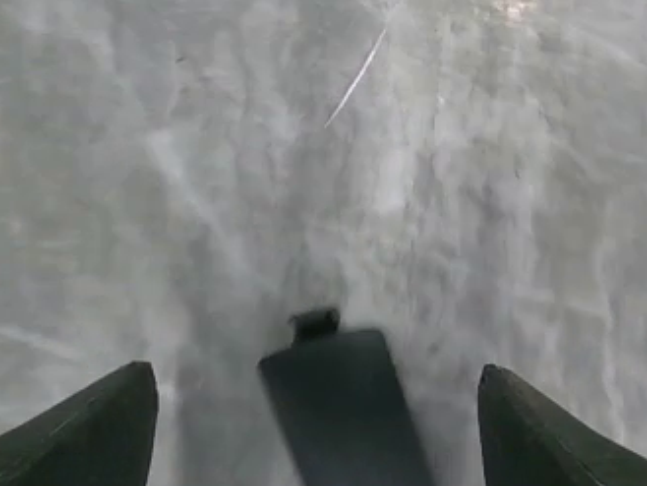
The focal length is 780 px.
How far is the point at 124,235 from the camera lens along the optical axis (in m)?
0.162

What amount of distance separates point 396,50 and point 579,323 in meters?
0.068

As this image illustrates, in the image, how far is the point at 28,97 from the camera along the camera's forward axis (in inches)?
6.11

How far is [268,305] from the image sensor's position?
0.164 meters

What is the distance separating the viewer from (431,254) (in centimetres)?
15.9

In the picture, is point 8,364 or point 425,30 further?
point 8,364

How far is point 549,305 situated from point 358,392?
0.044 m

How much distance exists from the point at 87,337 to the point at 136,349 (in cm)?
1.1

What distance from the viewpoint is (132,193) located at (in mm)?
159

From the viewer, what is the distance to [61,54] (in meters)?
0.153

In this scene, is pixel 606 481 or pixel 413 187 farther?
pixel 413 187

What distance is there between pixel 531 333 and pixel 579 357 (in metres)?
0.012

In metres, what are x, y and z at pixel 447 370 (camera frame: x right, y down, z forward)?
(0.027, 0.028, 0.166)

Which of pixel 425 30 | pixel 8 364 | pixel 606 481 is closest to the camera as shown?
pixel 606 481

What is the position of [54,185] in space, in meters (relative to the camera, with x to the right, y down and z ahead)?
(-0.055, -0.011, 0.160)

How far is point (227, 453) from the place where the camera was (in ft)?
0.571

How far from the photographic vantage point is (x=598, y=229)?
0.511ft

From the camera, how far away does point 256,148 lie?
155 mm

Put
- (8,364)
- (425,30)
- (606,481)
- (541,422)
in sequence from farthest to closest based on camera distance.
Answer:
1. (8,364)
2. (425,30)
3. (541,422)
4. (606,481)

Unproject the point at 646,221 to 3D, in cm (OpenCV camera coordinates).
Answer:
(6.5, -0.4, 15.5)

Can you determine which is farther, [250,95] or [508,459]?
[250,95]

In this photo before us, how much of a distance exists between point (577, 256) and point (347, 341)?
0.166 ft
